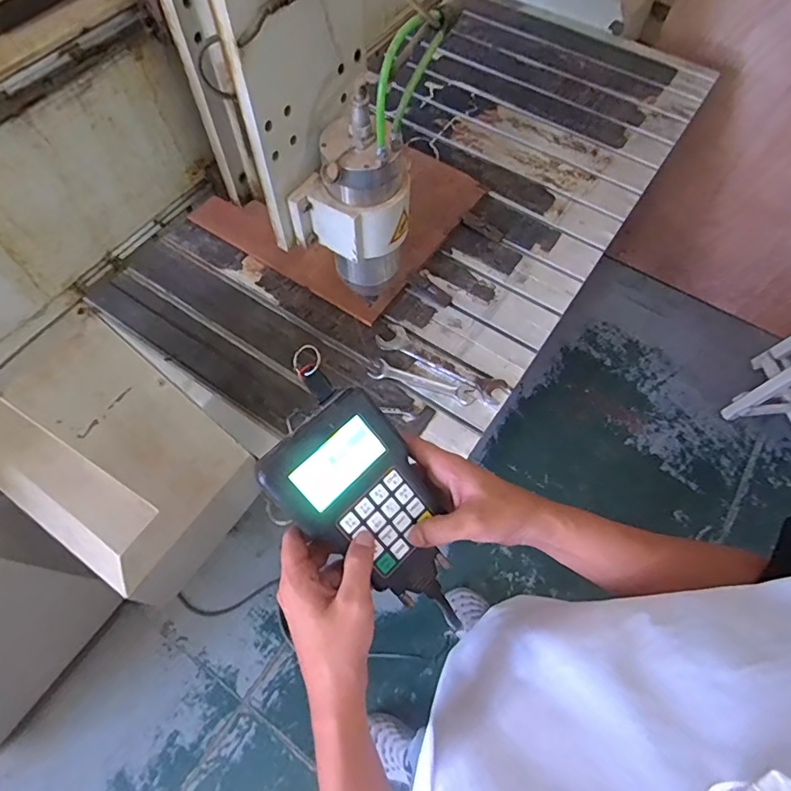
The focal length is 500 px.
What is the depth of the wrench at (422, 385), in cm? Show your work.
Opposite edges: (371, 368), (476, 400)
Physical size parallel to the image plane ~ 19.4 cm
Size in the image = sqrt((476 - 371)**2 + (400 - 368)**2) = 110 px
Distance = focal length * physical size / size in the image = 500 * 19.4 / 110 = 88.2 cm
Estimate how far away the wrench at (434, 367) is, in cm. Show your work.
Opposite edges: (387, 326), (512, 391)
Physical size parallel to the image plane ~ 25.3 cm
Size in the image = sqrt((512 - 387)**2 + (391 - 326)**2) = 141 px
Distance = focal length * physical size / size in the image = 500 * 25.3 / 141 = 89.7 cm
